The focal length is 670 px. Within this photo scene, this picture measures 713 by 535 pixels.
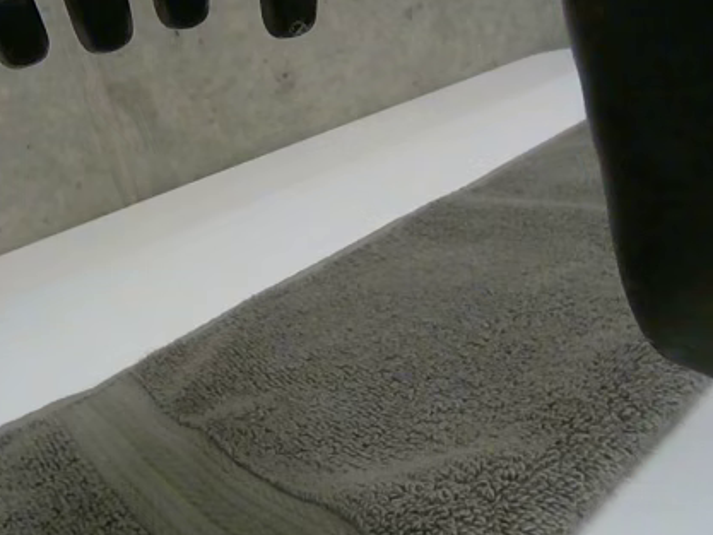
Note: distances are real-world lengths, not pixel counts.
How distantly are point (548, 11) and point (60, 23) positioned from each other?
0.701m

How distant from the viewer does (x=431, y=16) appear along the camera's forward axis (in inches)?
34.24

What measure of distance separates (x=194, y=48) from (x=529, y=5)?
0.527 m

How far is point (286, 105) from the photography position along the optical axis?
768mm

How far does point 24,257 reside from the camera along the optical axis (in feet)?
1.950

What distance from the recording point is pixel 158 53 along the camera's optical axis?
667 millimetres

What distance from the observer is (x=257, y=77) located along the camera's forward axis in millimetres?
740

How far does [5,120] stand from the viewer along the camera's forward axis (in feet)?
1.955

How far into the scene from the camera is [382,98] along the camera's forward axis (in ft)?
2.784

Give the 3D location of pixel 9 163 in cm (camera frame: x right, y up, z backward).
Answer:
(-32.8, 9.8, -60.5)

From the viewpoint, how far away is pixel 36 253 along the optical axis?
593 mm

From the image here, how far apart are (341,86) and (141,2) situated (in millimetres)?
259

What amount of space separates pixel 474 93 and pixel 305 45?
0.748 ft

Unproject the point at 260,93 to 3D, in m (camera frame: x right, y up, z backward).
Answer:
(-0.109, 0.197, -0.746)

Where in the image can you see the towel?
(440, 392)
